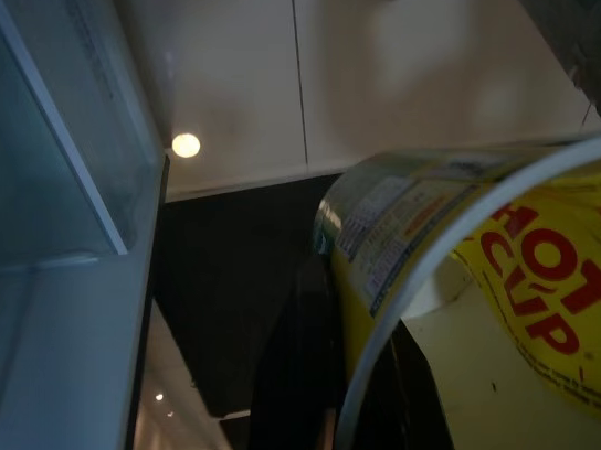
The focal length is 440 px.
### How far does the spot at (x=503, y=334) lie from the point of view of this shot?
Depth: 0.146 meters.

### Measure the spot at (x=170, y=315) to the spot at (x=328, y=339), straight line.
Looks like 0.920 meters.

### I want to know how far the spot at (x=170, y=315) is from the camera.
About 0.930 meters.

